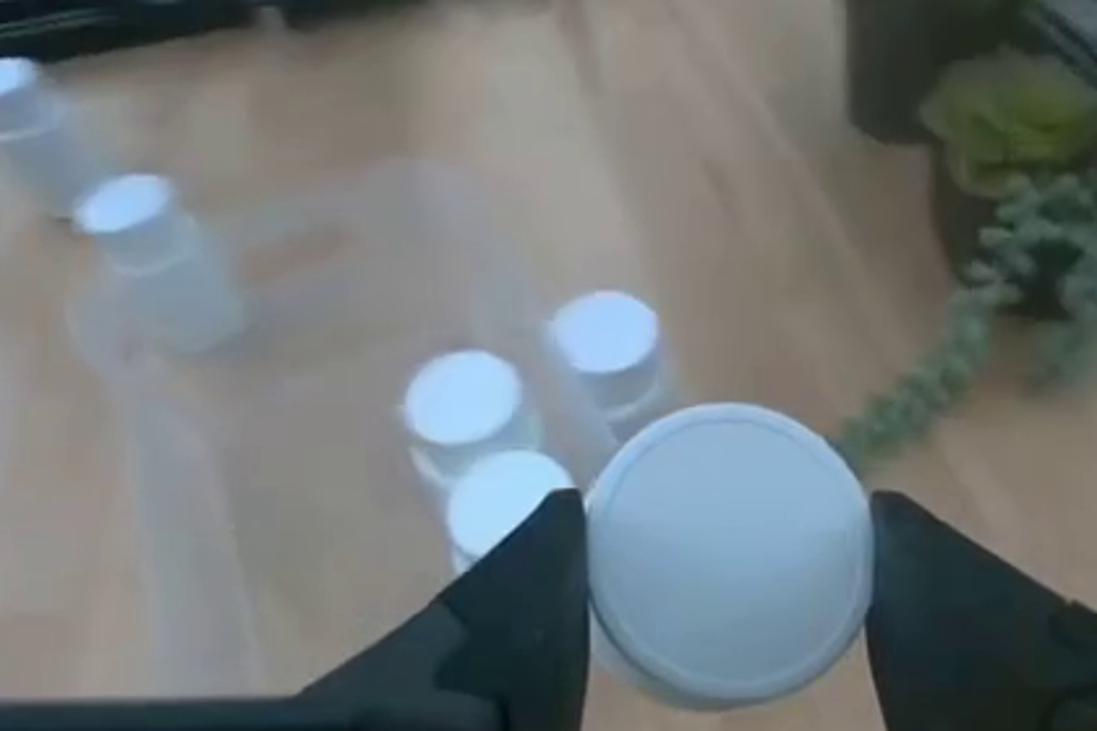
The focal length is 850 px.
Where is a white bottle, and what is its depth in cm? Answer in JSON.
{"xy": [19, 113], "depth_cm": 40.3}
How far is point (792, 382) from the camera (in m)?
0.34
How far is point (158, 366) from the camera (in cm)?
37.2
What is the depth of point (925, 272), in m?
0.37
